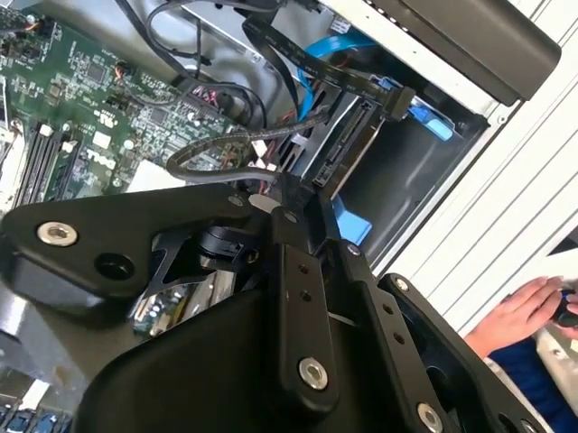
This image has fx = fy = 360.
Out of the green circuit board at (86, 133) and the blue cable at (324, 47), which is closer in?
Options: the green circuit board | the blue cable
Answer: the blue cable
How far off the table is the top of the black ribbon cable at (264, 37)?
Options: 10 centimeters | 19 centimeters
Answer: 19 centimeters
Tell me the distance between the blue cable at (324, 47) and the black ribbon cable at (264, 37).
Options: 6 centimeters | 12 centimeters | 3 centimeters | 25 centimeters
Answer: 3 centimeters
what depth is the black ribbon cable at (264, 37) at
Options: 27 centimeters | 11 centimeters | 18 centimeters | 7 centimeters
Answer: 18 centimeters
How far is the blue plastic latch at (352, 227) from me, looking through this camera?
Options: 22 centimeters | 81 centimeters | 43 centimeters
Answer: 22 centimeters
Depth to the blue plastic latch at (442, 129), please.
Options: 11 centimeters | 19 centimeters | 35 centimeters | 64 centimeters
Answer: 19 centimeters
